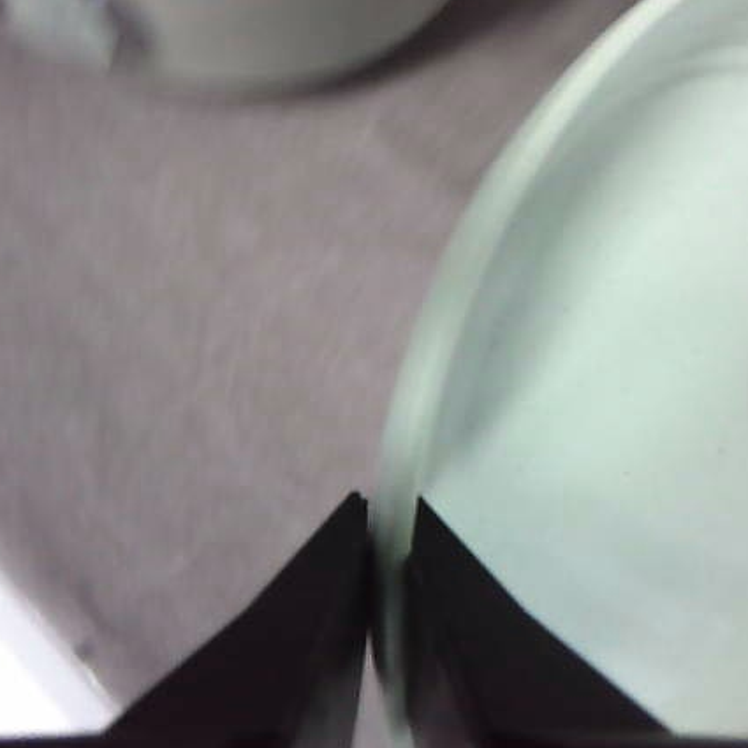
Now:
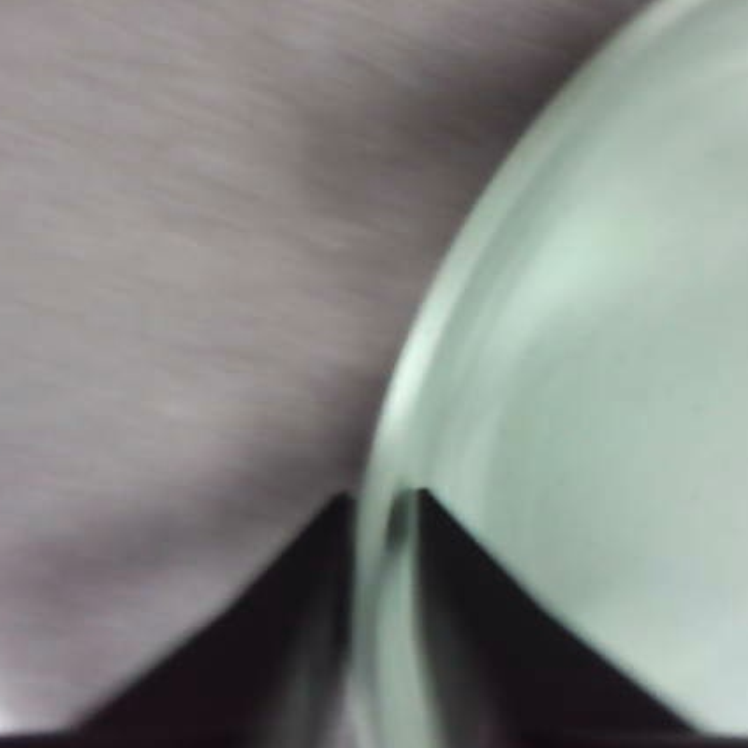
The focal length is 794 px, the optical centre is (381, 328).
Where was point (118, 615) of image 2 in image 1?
[53, 524]
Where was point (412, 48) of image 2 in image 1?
[131, 262]
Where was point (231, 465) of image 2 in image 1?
[91, 445]
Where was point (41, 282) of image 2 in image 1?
[1, 382]
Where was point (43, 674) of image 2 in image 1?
[24, 559]
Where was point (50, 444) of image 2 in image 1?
[13, 449]
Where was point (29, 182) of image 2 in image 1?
out of view
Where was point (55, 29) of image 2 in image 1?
out of view
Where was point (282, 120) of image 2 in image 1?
[86, 299]
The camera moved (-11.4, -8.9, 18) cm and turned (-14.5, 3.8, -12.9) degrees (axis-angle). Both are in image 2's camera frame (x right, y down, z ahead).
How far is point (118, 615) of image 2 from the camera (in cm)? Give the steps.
Match in image 1: (53, 524)
Lens distortion: small
Without the rotation = (53, 524) rotated by (14.5, -3.8, 12.9) degrees = (-17, 239)
Parallax in y = 239 − 615 = -376 px
Pixels from centre = 239 − 328 = -89 px
Depth = (focal length × move down − pixels from centre × move ahead) ÷ parallax = (794 × (-8.9) − (-89) × 18) ÷ (-376) = (-7066.6 − (-1602)) ÷ (-376) = -5464.6 ÷ (-376) = 14.5 cm
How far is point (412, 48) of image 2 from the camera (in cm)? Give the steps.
Match in image 1: (131, 262)
Lens distortion: small
Without the rotation = (131, 262) rotated by (14.5, -3.8, 12.9) degrees = (100, -19)
Parallax in x = 100 − 412 = -312 px
Pixels from centre = 100 − 381 = -281 px
Depth = (focal length × move right − pixels from centre × move ahead) ÷ parallax = (794 × (-11.4) − (-281) × 18) ÷ (-312) = (-9051.6 − (-5058)) ÷ (-312) = -3993.6 ÷ (-312) = 12.8 cm
